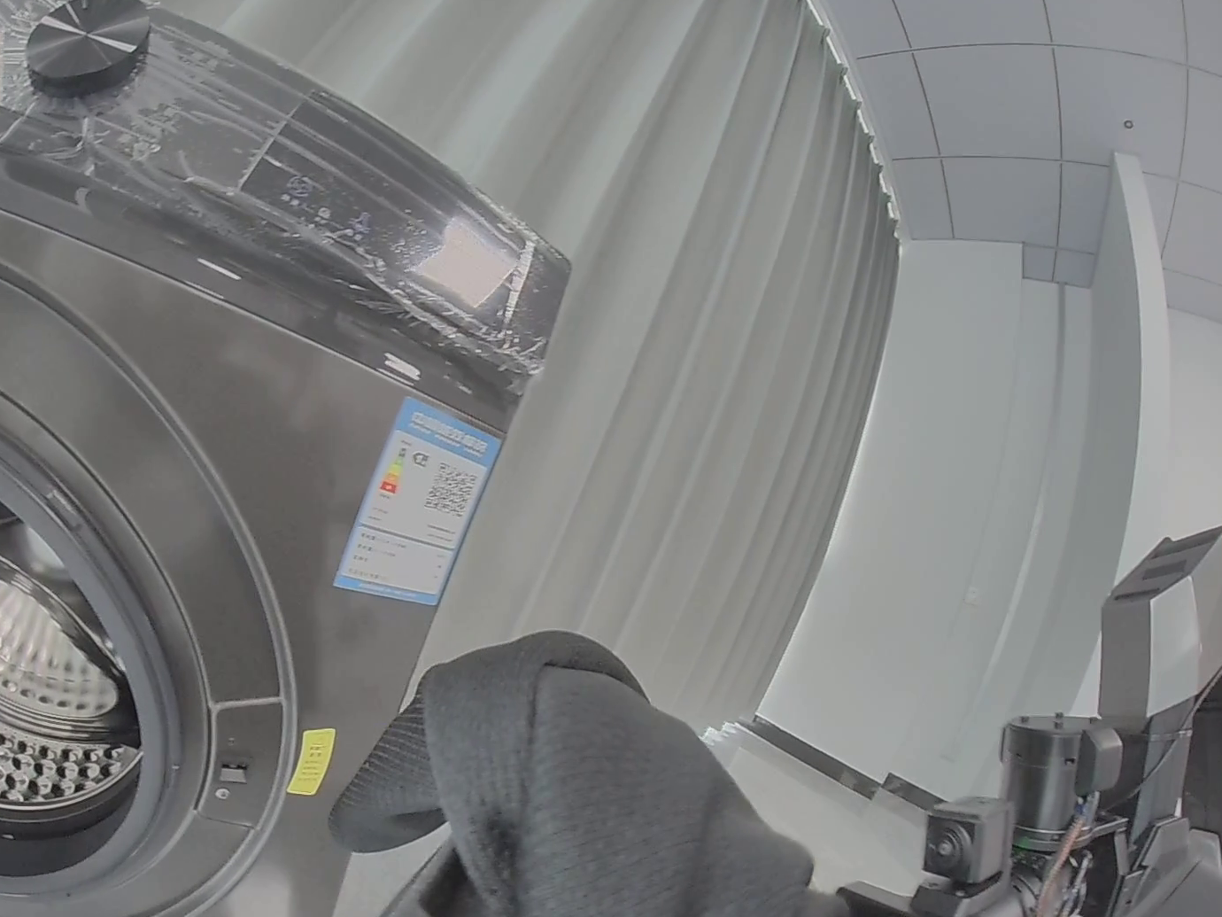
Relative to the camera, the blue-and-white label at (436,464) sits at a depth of 0.25 m.
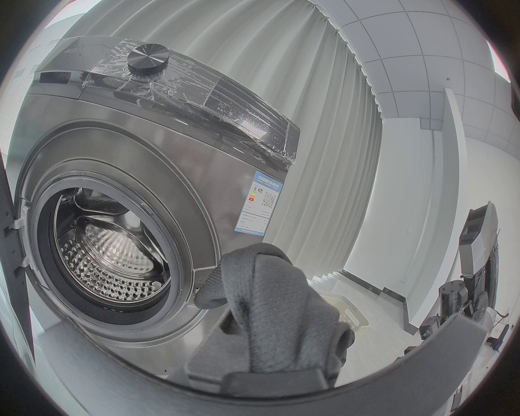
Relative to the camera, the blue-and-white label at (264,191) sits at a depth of 0.25 m.
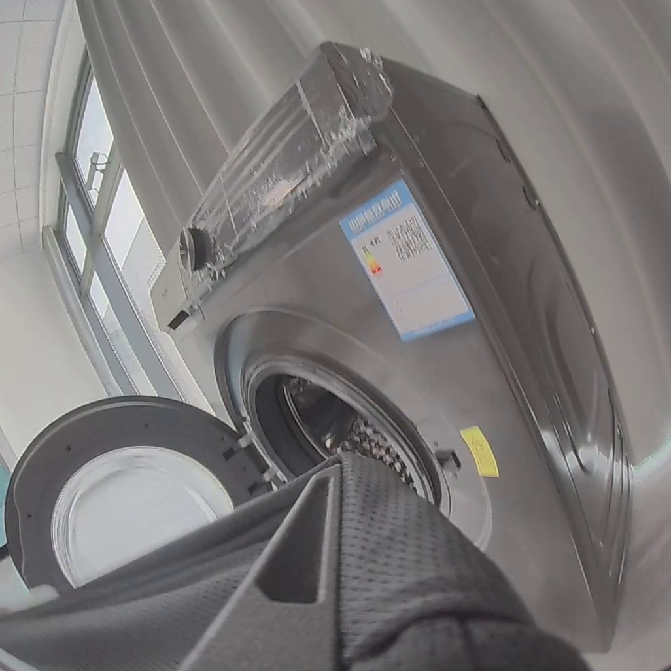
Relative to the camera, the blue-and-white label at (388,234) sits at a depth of 0.25 m.
